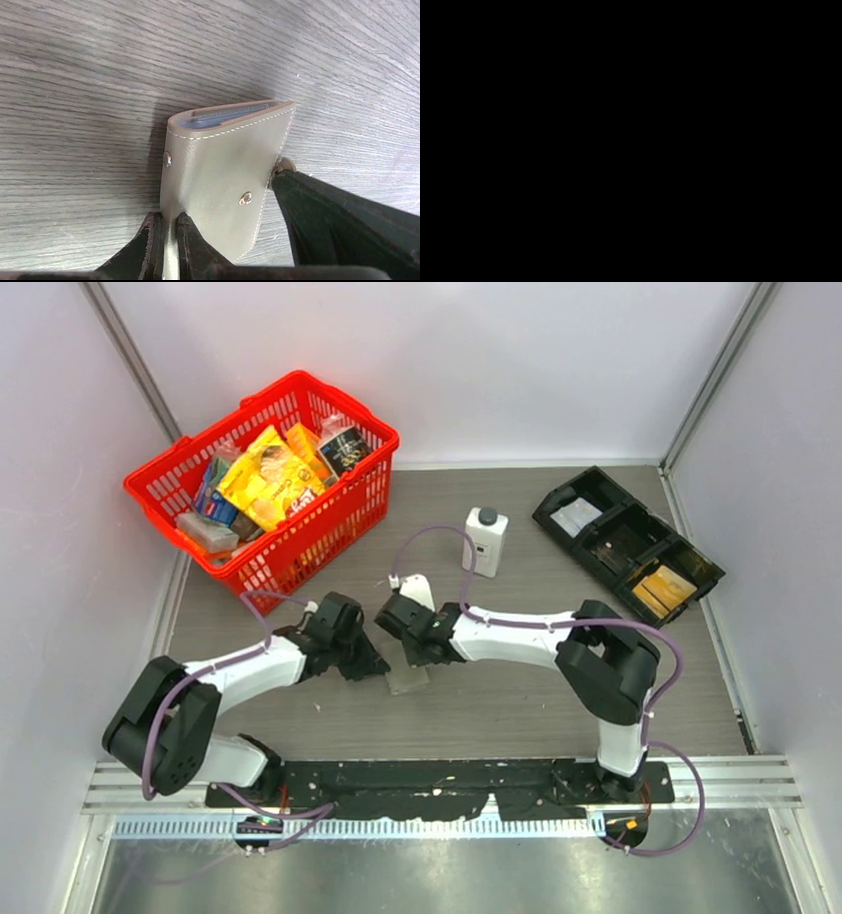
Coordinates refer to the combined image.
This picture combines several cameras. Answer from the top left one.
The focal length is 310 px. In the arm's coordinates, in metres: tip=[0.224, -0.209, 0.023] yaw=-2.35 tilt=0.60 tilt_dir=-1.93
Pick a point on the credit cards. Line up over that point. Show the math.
Credit cards: pixel (226, 113)
Where the gripper would land: (156, 205)
Error right in the picture ~ 0.031 m
Error up in the picture ~ 0.047 m
Picture right, in the arm's axes = (cos(yaw), sin(yaw)) = (cos(-2.35), sin(-2.35)) = (-0.703, -0.711)
Picture up, in the arm's axes = (-sin(yaw), cos(yaw)) = (0.711, -0.703)
Move = error right * picture right + error up * picture up = 0.031 * (-0.703, -0.711) + 0.047 * (0.711, -0.703) = (0.012, -0.055) m
Goal = tip + move = (0.224, -0.209) + (0.012, -0.055) = (0.236, -0.264) m
Distance to move = sqrt(0.012**2 + (-0.055)**2) = 0.056 m
Lined up already (within 0.02 m)? 0.056 >= 0.02, so no
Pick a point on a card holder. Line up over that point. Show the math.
Card holder: pixel (218, 178)
Where the gripper would land: (156, 205)
Error right in the picture ~ 0.022 m
Error up in the picture ~ 0.022 m
Picture right, in the arm's axes = (cos(yaw), sin(yaw)) = (cos(-2.35), sin(-2.35)) = (-0.703, -0.711)
Picture up, in the arm's axes = (-sin(yaw), cos(yaw)) = (0.711, -0.703)
Move = error right * picture right + error up * picture up = 0.022 * (-0.703, -0.711) + 0.022 * (0.711, -0.703) = (0.000, -0.031) m
Goal = tip + move = (0.224, -0.209) + (0.000, -0.031) = (0.224, -0.240) m
Distance to move = sqrt(0.000**2 + (-0.031)**2) = 0.031 m
Lined up already (within 0.02 m)? 0.031 >= 0.02, so no
